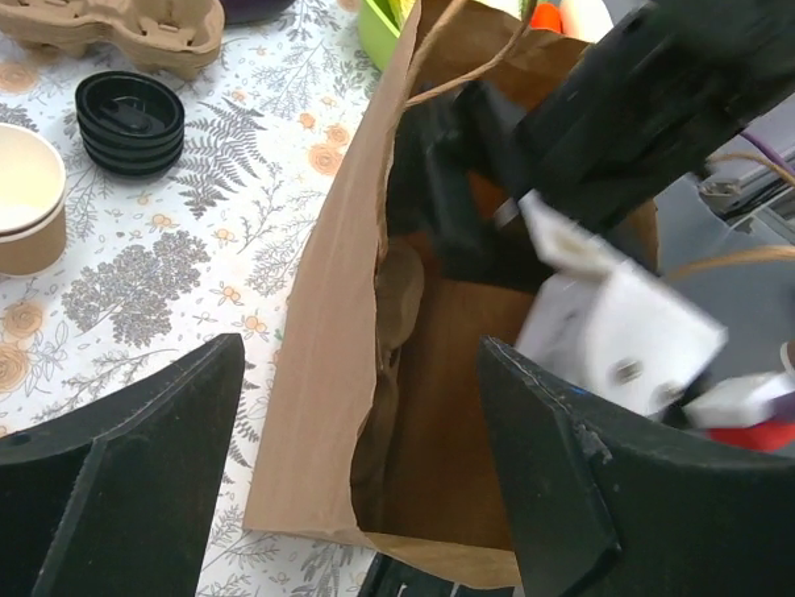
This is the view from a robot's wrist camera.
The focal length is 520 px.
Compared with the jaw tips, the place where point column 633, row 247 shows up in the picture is higher.
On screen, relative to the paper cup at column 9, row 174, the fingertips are lower.
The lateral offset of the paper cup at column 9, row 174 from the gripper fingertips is 10 in to the left.
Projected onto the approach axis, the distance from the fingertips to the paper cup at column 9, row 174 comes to 8 in.
